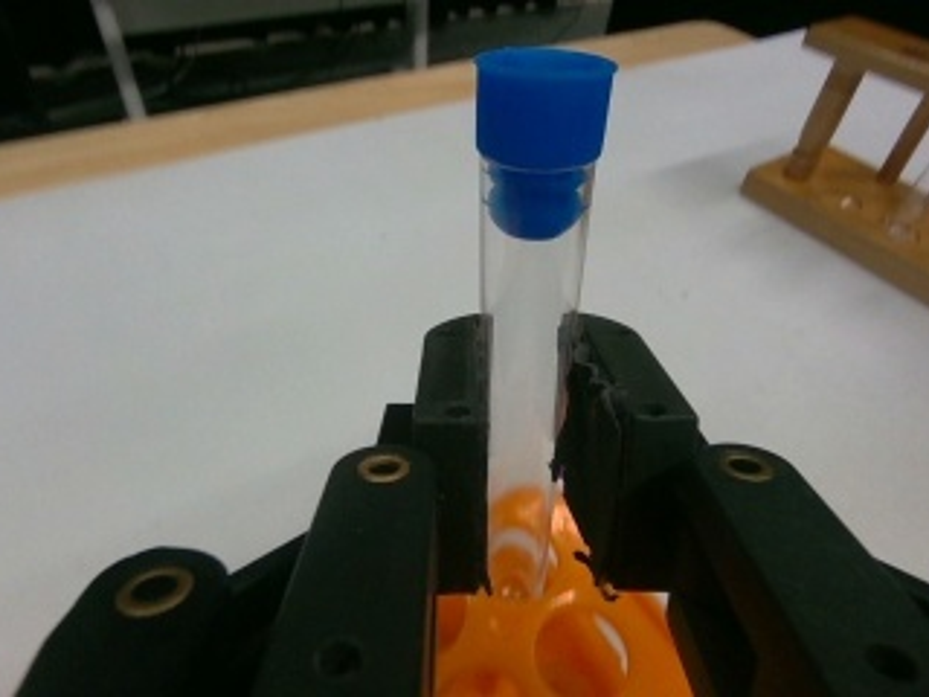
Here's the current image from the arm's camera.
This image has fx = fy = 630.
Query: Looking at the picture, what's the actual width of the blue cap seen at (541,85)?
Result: 1.3 centimeters.
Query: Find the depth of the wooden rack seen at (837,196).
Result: 31.3 centimeters.
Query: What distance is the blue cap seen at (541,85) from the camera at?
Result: 5.9 centimeters.
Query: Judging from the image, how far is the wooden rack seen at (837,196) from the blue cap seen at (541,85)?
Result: 31.5 centimeters.
